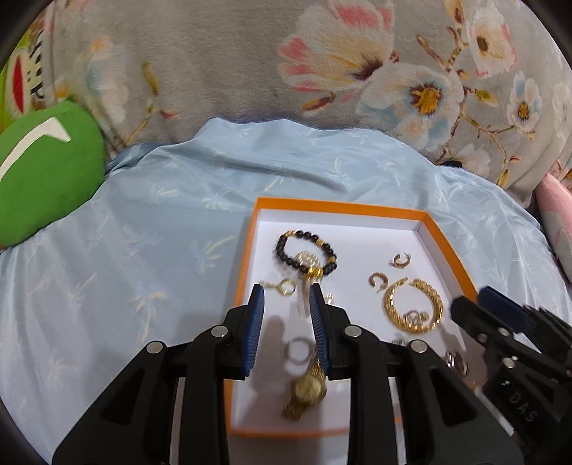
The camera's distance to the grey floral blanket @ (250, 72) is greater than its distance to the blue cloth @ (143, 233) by 68 mm.
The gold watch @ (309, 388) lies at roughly 110 mm from the camera.
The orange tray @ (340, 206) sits 230 mm from the camera.
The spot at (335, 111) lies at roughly 322 mm from the camera.
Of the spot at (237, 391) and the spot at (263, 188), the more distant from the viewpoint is the spot at (263, 188).
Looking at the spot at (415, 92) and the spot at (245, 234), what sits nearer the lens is the spot at (245, 234).
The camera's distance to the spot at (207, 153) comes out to 293 mm.
